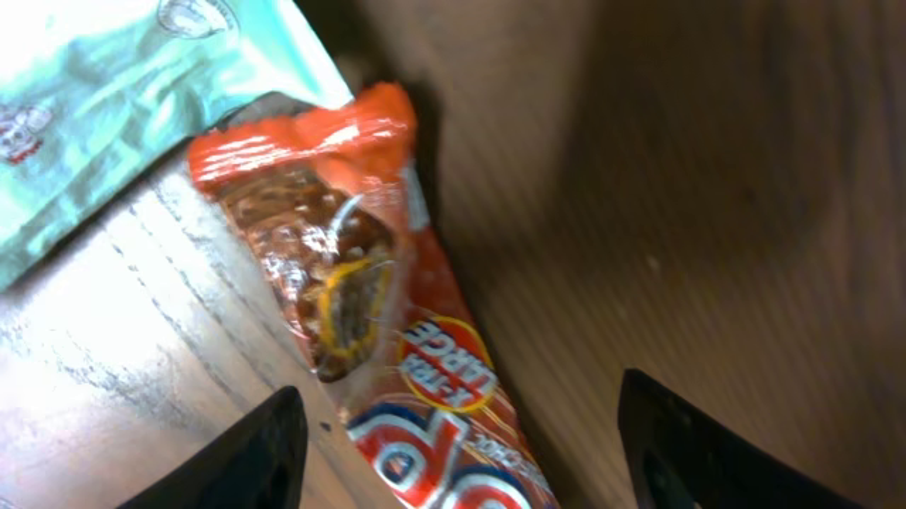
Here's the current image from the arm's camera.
The straight-line distance between the gripper tips and the teal packet located at (128, 71) is 0.088 metres.
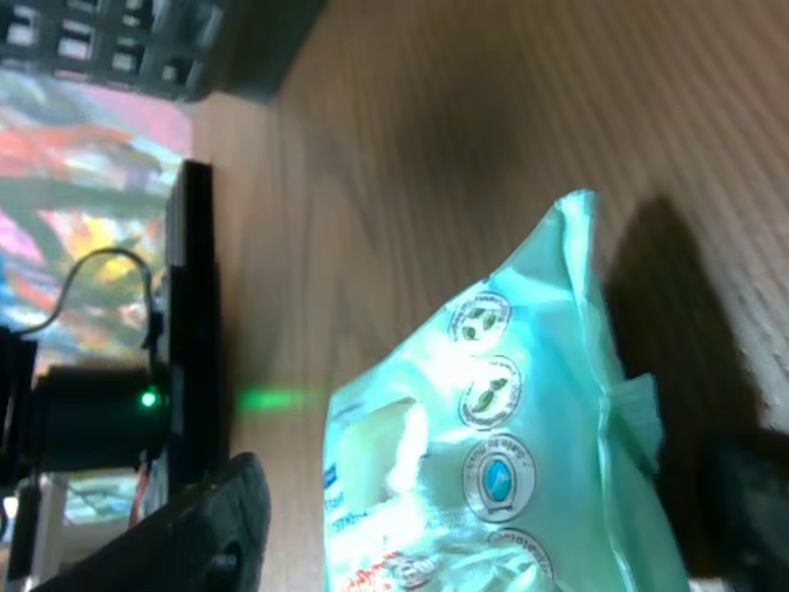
The straight-line distance between the gripper tips and the mint green packet located at (492, 495) is 0.004 metres.
